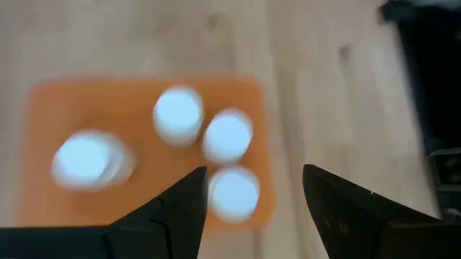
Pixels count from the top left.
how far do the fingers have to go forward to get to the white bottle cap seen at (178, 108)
7.4 cm
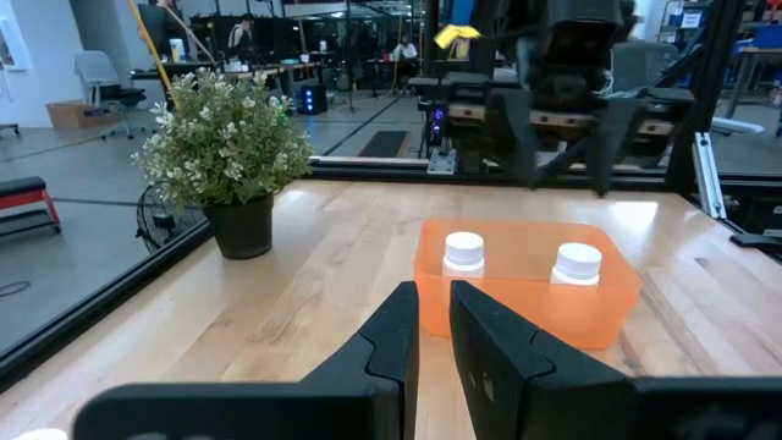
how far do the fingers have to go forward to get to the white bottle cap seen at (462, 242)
24.0 cm
